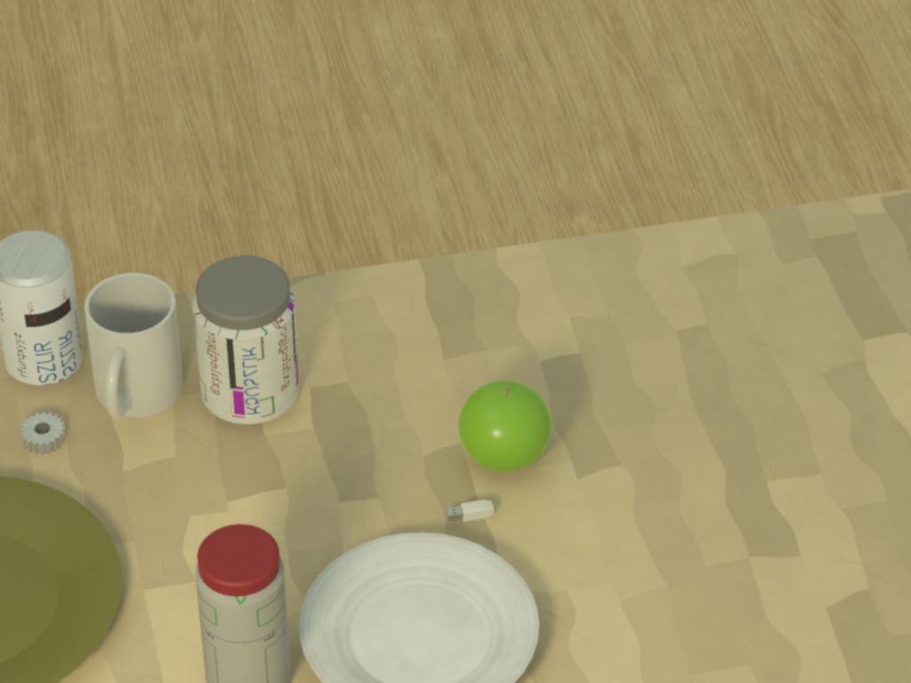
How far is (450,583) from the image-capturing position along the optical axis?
2058 mm

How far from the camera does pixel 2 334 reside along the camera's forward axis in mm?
2188

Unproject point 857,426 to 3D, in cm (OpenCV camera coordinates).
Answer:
(33.0, 7.0, 218.6)

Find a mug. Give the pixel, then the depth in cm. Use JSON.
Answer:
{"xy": [134, 344], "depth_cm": 213.0}

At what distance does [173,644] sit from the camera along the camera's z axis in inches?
79.60

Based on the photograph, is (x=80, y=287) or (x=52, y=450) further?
(x=80, y=287)

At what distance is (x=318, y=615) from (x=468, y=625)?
11.5 centimetres

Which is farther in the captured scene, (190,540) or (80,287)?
(80,287)

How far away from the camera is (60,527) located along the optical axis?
2.089 metres

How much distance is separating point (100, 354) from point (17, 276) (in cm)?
9.2

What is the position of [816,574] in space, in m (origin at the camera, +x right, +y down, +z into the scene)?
(0.281, 0.182, 2.073)

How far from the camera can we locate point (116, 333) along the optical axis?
2.124 metres

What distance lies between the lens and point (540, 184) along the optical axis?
3635 millimetres

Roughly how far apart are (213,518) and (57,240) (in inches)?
10.35

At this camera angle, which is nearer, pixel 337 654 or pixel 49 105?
pixel 337 654

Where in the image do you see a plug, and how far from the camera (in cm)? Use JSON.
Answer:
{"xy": [471, 510], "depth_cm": 210.3}

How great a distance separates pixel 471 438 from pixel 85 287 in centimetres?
146.9

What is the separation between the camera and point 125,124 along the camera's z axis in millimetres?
3719

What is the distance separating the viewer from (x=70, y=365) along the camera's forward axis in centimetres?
220.9
